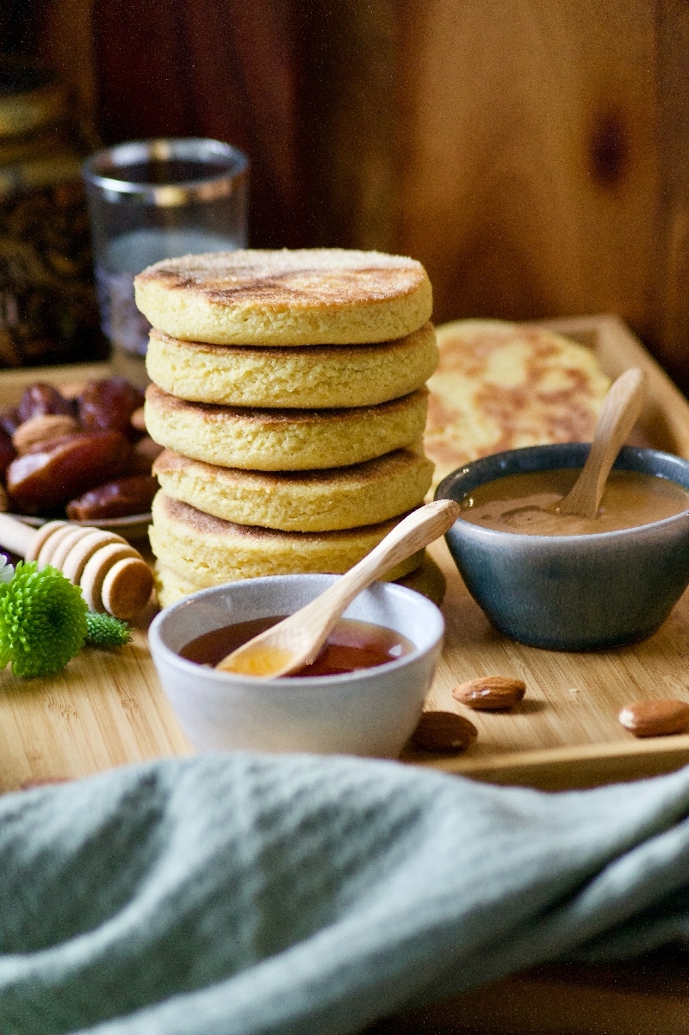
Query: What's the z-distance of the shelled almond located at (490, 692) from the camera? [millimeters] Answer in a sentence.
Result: In camera coordinates, the shelled almond located at (490, 692) has a depth of 562 millimeters.
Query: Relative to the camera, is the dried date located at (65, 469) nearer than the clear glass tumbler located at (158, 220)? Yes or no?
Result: Yes.
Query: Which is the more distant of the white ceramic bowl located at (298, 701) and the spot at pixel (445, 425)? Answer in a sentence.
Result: Of the white ceramic bowl located at (298, 701) and the spot at pixel (445, 425), the one with the larger depth is the spot at pixel (445, 425).
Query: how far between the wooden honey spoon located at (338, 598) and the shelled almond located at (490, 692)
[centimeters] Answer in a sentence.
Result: Measured point to point, the wooden honey spoon located at (338, 598) and the shelled almond located at (490, 692) are 6.0 centimeters apart.
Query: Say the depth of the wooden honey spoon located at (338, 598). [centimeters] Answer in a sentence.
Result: The wooden honey spoon located at (338, 598) sits 53.6 centimeters from the camera.
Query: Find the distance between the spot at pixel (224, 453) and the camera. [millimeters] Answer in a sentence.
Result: The range from the camera to the spot at pixel (224, 453) is 579 millimeters.
